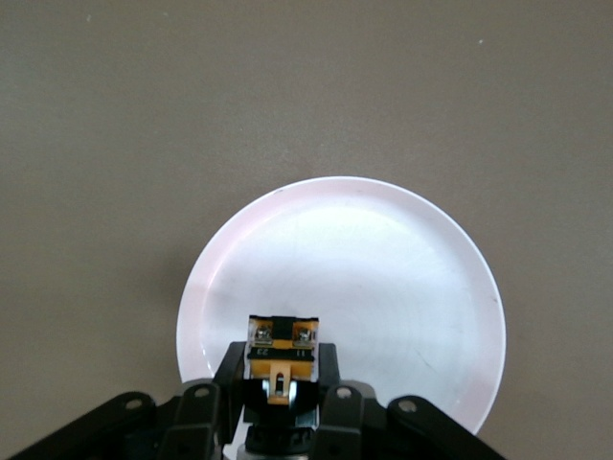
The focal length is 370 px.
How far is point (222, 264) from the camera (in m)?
0.21
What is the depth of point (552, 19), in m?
0.22
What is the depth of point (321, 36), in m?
0.22
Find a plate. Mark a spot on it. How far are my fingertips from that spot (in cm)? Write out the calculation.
Where the fingertips would meet: at (284, 366), depth ≈ 16.4 cm
Plate: at (356, 253), depth ≈ 21.4 cm
Forward = object depth - fingertip depth = 21.4 - 16.4 = 5.0 cm
Right of the fingertips ≈ 3.8 cm
Down from the fingertips ≈ -4.7 cm
Distance = √(forward² + right² + down²) = √(5.0² + 3.8² + (-4.7)²) = 7.8 cm
